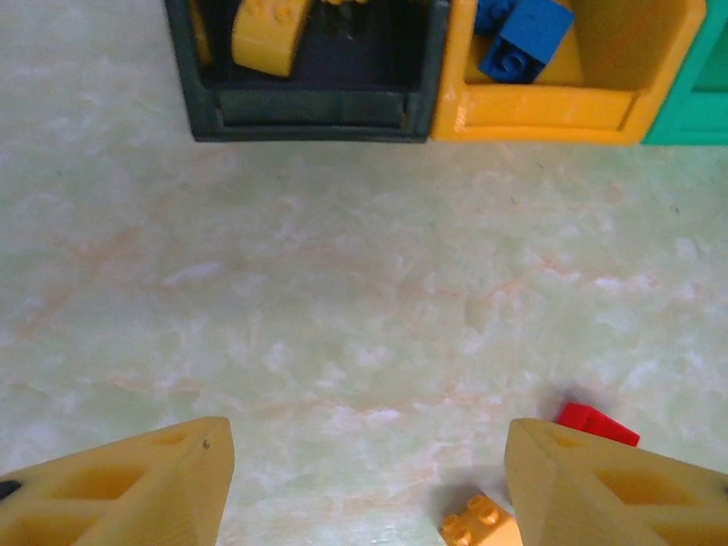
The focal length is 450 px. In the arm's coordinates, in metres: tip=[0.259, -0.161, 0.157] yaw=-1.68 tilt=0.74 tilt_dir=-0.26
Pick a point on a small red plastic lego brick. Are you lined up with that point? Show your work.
Small red plastic lego brick: pixel (582, 418)
Going straight down, the gripper lands at: (331, 388)
Offset right in the picture ≈ 0.128 m
Offset up in the picture ≈ -0.013 m
Picture right, in the arm's axes = (cos(yaw), sin(yaw)) = (cos(-1.68), sin(-1.68)) = (-0.109, -0.994)
Picture up, in the arm's axes = (-sin(yaw), cos(yaw)) = (0.994, -0.109)
Move = offset right * picture right + offset up * picture up = 0.128 * (-0.109, -0.994) + (-0.013) * (0.994, -0.109) = (-0.027, -0.126) m
Target = tip + move = (0.259, -0.161) + (-0.027, -0.126) = (0.232, -0.287) m
Distance to move = sqrt((-0.027)^2 + (-0.126)^2) = 0.129 m
Lined up (within 0.02 m)? 0.129 >= 0.02, so no
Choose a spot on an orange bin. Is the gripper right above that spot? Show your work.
Orange bin: pixel (626, 74)
Going straight down, the gripper lands at: (331, 388)
Offset right in the picture ≈ 0.153 m
Offset up in the picture ≈ 0.171 m
Picture right, in the arm's axes = (cos(yaw), sin(yaw)) = (cos(-1.68), sin(-1.68)) = (-0.109, -0.994)
Picture up, in the arm's axes = (-sin(yaw), cos(yaw)) = (0.994, -0.109)
Move = offset right * picture right + offset up * picture up = 0.153 * (-0.109, -0.994) + 0.171 * (0.994, -0.109) = (0.153, -0.171) m
Target = tip + move = (0.259, -0.161) + (0.153, -0.171) = (0.412, -0.332) m
Distance to move = sqrt(0.153^2 + (-0.171)^2) = 0.229 m
Lined up (within 0.02 m)? 0.229 >= 0.02, so no
